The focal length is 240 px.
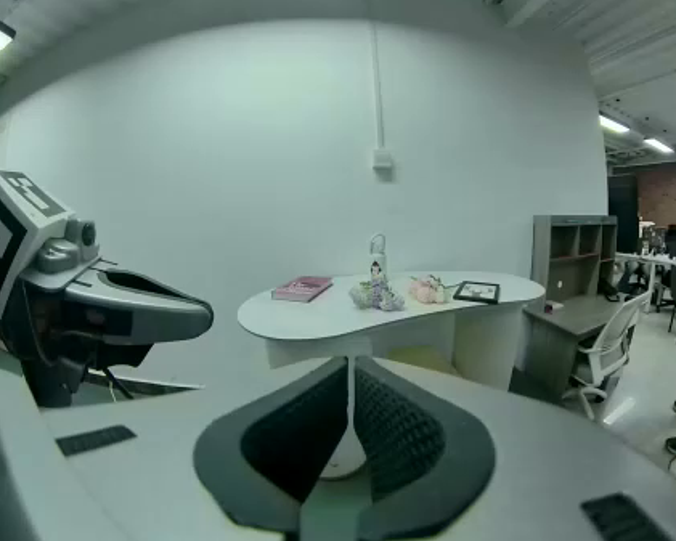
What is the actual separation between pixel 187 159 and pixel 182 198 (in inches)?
7.85

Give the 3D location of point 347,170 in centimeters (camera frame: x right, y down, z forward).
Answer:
(4.3, -48.1, 110.5)

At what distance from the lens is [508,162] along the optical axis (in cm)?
112.7

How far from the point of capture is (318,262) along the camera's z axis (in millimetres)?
1193

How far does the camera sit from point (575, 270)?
1318 millimetres

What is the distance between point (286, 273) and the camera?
1.197 meters

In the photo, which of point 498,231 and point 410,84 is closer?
point 410,84

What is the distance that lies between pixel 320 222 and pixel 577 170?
1.825 metres

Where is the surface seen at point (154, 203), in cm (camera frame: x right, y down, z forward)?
(-97.9, -33.3, 109.7)

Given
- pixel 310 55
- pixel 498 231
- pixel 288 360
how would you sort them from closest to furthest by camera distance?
pixel 288 360 < pixel 310 55 < pixel 498 231

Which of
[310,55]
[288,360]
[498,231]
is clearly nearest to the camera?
[288,360]

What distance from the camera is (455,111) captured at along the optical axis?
3.464ft

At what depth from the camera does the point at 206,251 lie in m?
1.161

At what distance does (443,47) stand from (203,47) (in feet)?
4.517

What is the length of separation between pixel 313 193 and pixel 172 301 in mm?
1035

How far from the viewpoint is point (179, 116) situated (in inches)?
39.57

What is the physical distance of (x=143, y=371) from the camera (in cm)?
129.4

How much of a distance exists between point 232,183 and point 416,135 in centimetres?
96.4

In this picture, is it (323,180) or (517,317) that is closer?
(517,317)

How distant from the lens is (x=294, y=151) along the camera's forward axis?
1.076m

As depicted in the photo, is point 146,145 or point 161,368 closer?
point 146,145

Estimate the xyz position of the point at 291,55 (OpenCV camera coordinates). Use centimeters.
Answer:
(-26.2, -110.0, 96.4)

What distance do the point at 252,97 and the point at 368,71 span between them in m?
0.611
